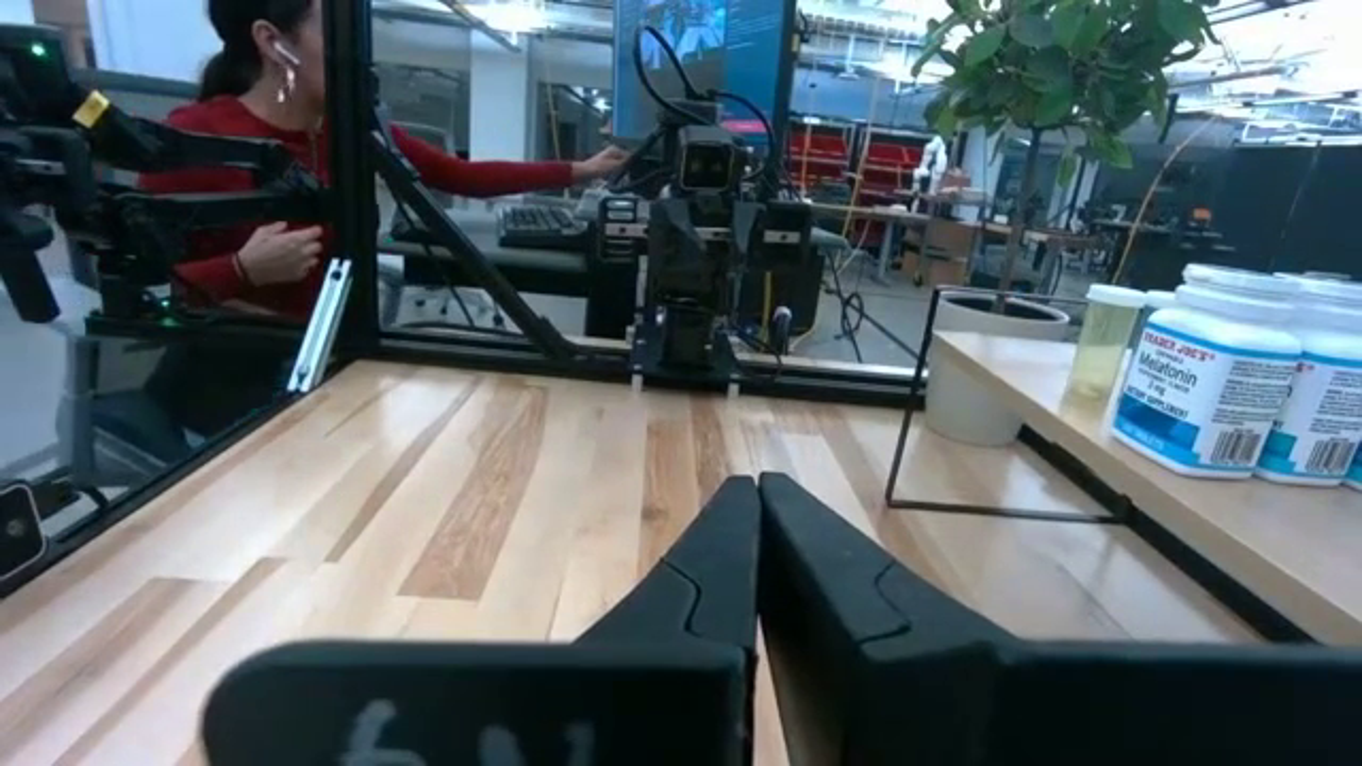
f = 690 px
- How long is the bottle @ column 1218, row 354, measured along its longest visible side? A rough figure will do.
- A ruler laid along the bottle @ column 1218, row 354 would read about 0.09 m.
